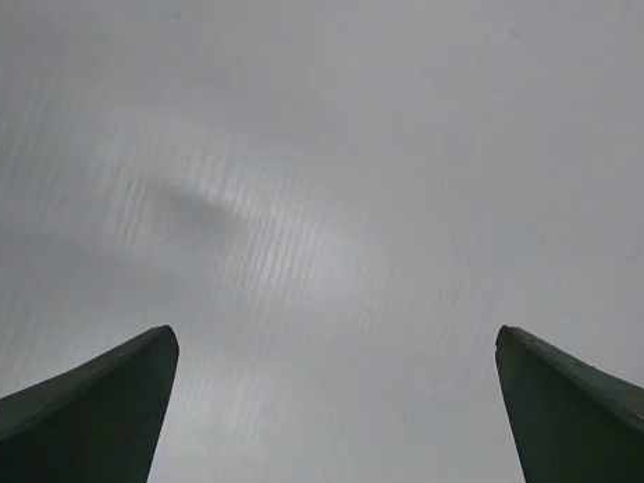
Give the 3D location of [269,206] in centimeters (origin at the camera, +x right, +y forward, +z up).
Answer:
(-2.3, 24.5, 1.5)

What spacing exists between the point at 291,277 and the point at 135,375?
13.7 centimetres

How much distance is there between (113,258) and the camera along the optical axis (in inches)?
8.70

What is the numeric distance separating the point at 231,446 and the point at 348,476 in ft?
0.233

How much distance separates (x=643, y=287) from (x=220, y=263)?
0.974 ft

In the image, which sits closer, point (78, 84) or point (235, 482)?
point (78, 84)

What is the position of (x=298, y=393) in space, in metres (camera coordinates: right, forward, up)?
(-0.012, 0.264, -0.074)

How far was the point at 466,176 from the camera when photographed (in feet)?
0.948

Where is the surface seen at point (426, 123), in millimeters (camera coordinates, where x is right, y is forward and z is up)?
(52, 274, 58)

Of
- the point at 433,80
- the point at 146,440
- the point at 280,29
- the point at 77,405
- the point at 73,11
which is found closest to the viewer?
the point at 77,405

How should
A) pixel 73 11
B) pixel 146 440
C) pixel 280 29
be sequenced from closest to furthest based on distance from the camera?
1. pixel 146 440
2. pixel 73 11
3. pixel 280 29

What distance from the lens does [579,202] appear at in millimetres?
329

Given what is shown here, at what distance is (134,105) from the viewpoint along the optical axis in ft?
0.711

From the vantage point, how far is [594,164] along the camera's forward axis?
329 millimetres

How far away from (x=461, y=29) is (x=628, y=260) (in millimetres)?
197

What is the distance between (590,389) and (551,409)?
1.7 centimetres

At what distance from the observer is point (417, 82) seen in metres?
0.269

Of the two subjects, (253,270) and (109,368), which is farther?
(253,270)

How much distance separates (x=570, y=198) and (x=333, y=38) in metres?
0.176

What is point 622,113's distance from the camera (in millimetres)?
333

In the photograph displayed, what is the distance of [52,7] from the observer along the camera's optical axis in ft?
0.660

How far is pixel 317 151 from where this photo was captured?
25.2 centimetres

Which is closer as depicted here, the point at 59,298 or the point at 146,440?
the point at 146,440
